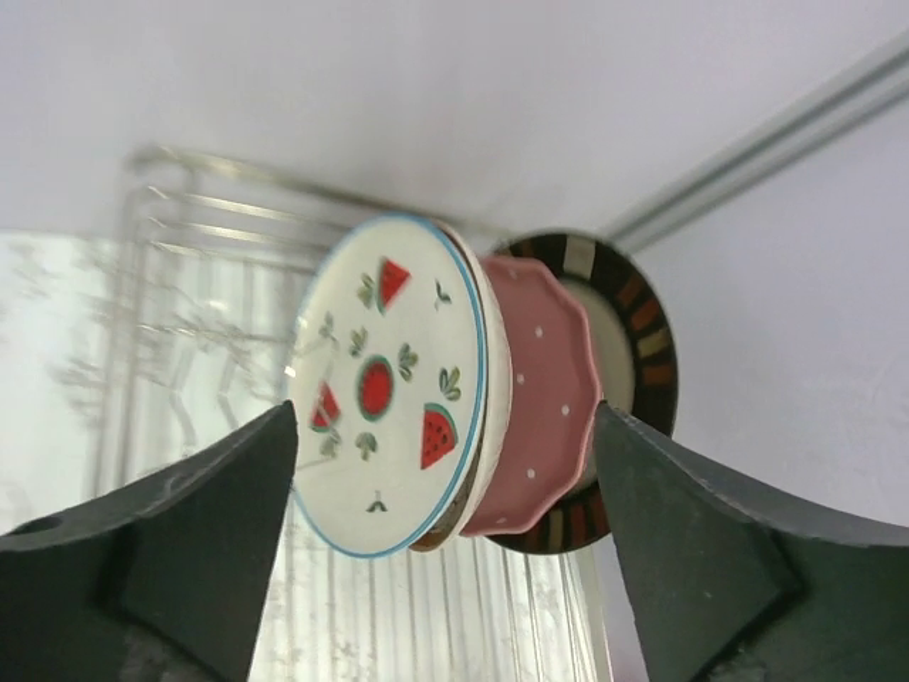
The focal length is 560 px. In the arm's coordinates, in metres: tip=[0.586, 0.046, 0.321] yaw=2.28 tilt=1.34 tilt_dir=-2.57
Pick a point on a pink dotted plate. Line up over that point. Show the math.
Pink dotted plate: at (557, 382)
Going straight down, the gripper lands at: (231, 533)
Error right in the image ~ 0.157 m
Error up in the image ~ 0.084 m
Image right, in the arm's axes = (cos(yaw), sin(yaw)) = (cos(2.28), sin(2.28)) = (-0.651, 0.759)
Image up, in the arm's axes = (-sin(yaw), cos(yaw)) = (-0.759, -0.651)
Move = error right * image right + error up * image up = 0.157 * (-0.651, 0.759) + 0.084 * (-0.759, -0.651) = (-0.166, 0.064) m
New position = tip + move = (0.586, 0.046) + (-0.166, 0.064) = (0.420, 0.110) m
Length of the move = sqrt((-0.166)**2 + 0.064**2) = 0.178 m
Lined up before moving (within 0.02 m)? 0.178 >= 0.02, so no
